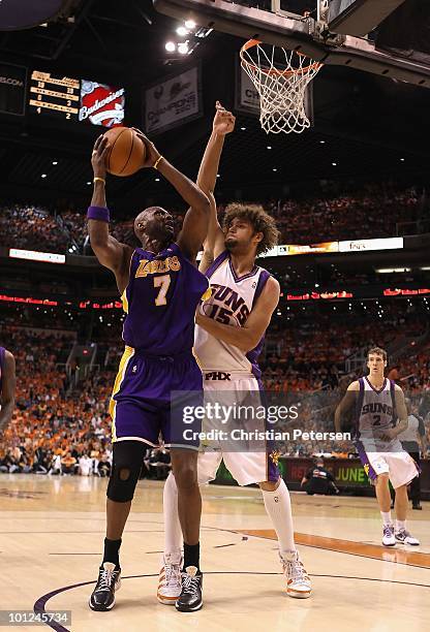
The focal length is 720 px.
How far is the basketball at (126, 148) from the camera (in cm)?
376.4
